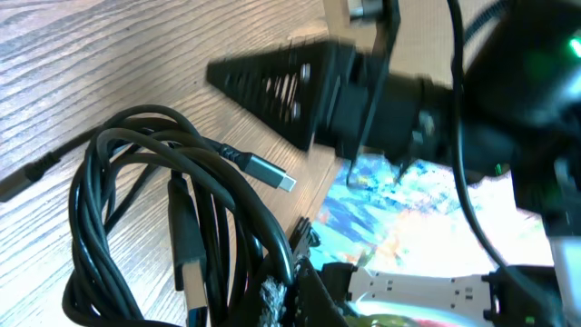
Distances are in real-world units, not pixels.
pixel (222, 18)–pixel (477, 153) distance ... 398 millimeters
pixel (222, 18) camera range ... 440 millimeters
closer one (pixel (341, 34), pixel (401, 189)) ... Pixel (341, 34)
pixel (477, 153) distance from lens ... 187 millimeters
camera depth of pixel (229, 125) ... 456 millimeters
pixel (435, 235) distance from lens ... 1070 millimeters
